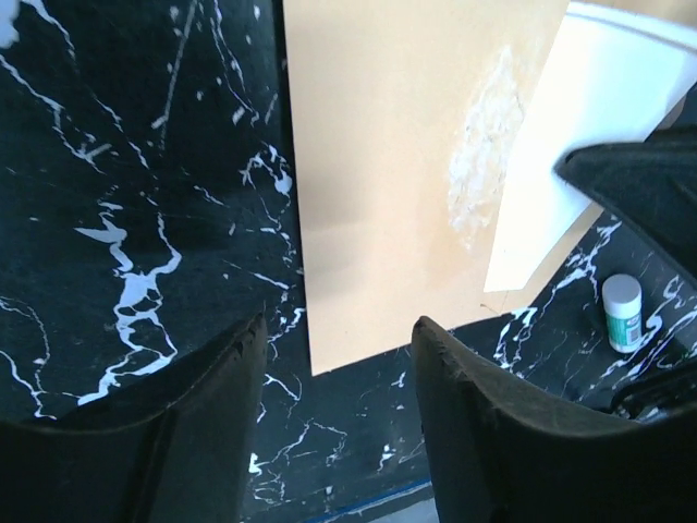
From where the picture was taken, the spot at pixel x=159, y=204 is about 6 inches away.
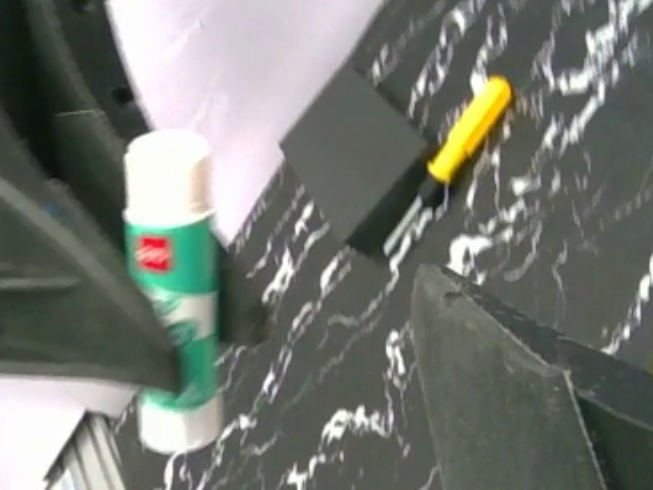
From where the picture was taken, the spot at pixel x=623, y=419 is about 3 inches away.
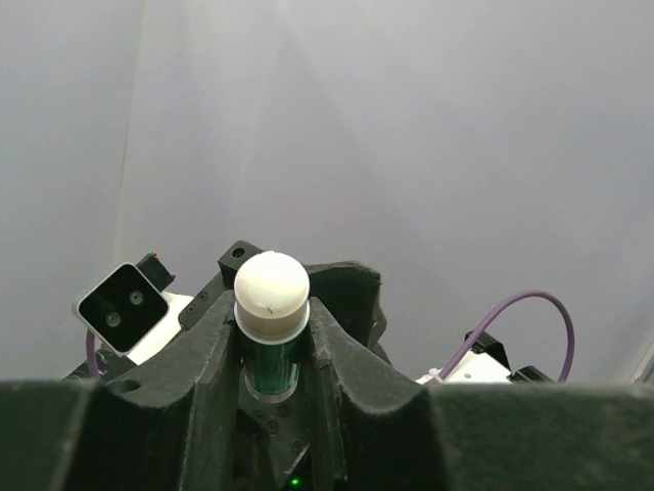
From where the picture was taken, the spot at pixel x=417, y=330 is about 34 inches away.
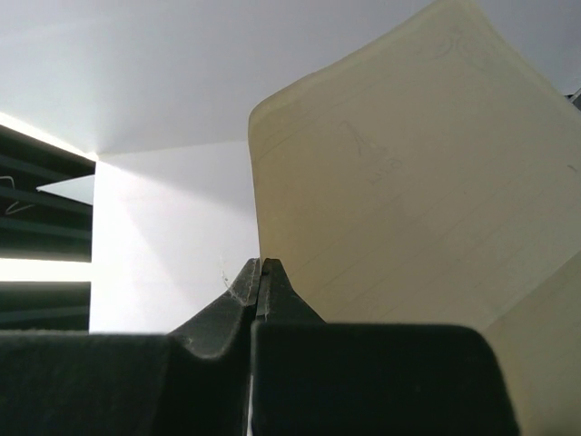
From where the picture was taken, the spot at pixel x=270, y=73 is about 23 inches away.
